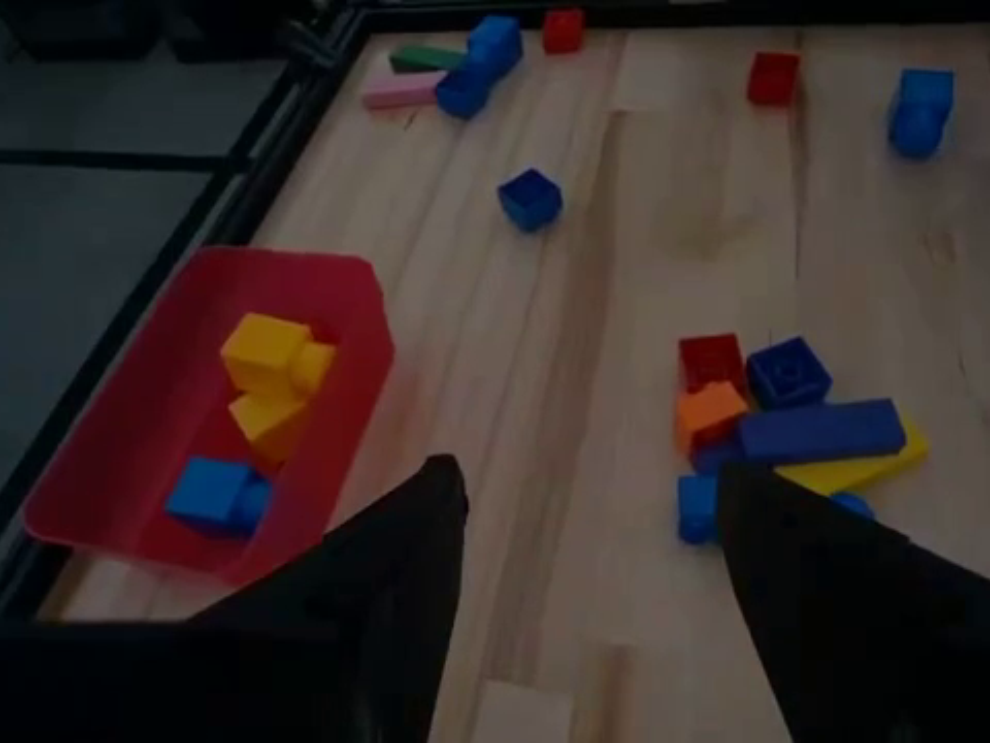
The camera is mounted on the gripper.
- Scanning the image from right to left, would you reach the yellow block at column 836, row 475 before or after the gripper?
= before
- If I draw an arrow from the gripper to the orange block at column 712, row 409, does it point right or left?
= right
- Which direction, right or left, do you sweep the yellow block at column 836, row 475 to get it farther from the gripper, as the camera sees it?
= right
